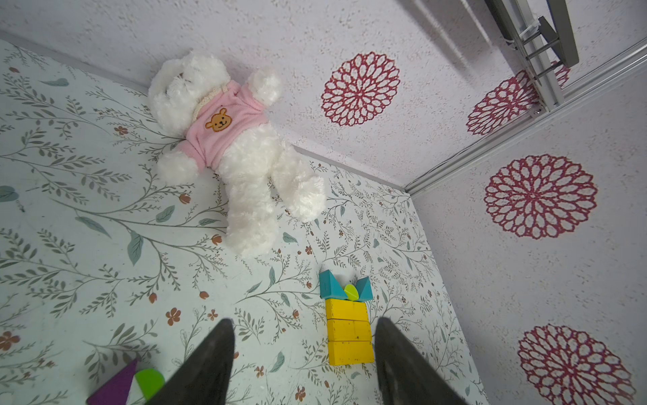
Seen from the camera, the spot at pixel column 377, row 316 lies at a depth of 0.460 meters.
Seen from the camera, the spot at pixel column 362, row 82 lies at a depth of 0.469 meters.
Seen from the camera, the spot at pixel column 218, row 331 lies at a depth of 0.084 meters.
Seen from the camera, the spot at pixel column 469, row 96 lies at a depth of 0.552 meters.
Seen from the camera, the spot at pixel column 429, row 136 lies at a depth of 0.642 meters.
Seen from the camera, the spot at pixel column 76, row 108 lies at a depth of 0.282 meters.
